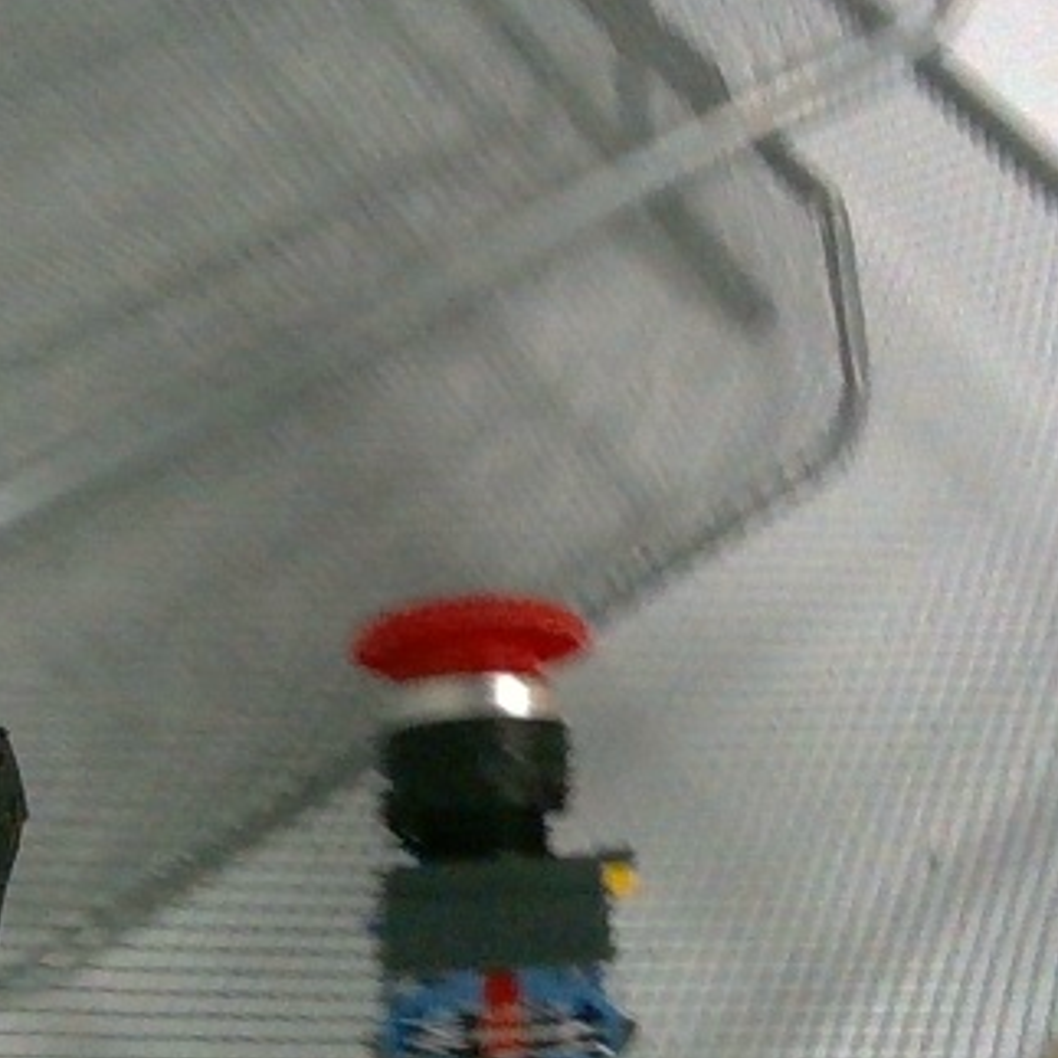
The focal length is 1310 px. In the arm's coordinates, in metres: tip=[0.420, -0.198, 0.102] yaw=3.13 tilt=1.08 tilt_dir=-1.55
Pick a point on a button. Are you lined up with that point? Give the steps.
Button: at (489, 928)
Going straight down, the gripper lands at: (492, 970)
Error right in the image ~ 0.000 m
Error up in the image ~ 0.006 m
Image right, in the arm's axes = (cos(yaw), sin(yaw)) = (cos(3.13), sin(3.13)) = (-1.000, 0.012)
Image up, in the arm's axes = (-sin(yaw), cos(yaw)) = (-0.012, -1.000)
Move = error right * image right + error up * image up = 0.000 * (-1.000, 0.012) + 0.006 * (-0.012, -1.000) = (0.000, -0.006) m
Target = tip + move = (0.420, -0.198) + (0.000, -0.006) = (0.420, -0.204) m
Distance to move = sqrt(0.000**2 + (-0.006)**2) = 0.006 m
Lined up (within 0.02 m)? 0.006 < 0.02, so yes
